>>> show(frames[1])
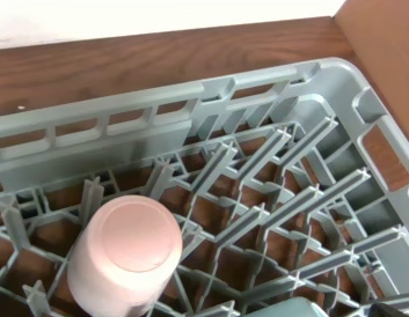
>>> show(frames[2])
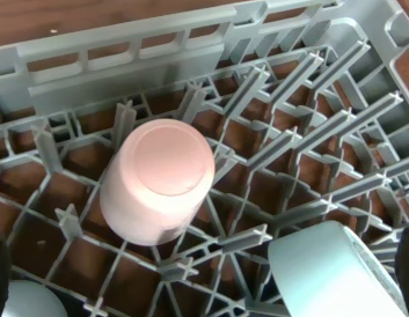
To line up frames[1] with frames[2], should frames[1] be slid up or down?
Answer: Up.
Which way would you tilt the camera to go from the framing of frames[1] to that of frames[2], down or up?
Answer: Down.
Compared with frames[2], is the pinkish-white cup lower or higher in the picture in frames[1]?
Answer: Lower.
